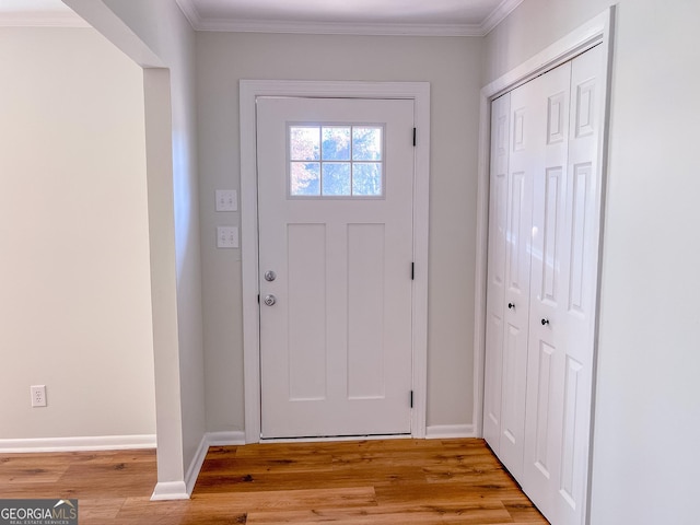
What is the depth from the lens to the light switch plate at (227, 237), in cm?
262.3
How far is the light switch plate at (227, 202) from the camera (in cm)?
260.5
